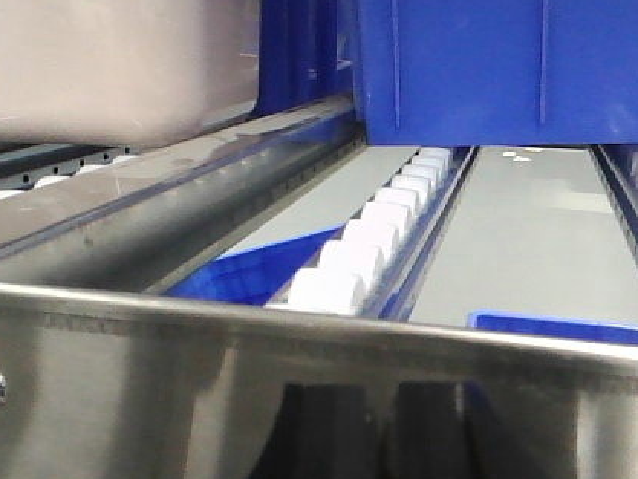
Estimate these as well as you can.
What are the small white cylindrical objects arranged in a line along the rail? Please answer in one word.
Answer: Rollers
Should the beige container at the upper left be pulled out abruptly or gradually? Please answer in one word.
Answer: Gradually
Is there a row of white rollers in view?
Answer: Yes, there is.
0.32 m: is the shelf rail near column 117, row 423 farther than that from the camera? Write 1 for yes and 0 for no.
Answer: 0
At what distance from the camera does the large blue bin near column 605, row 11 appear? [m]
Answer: Approx. 0.459 m
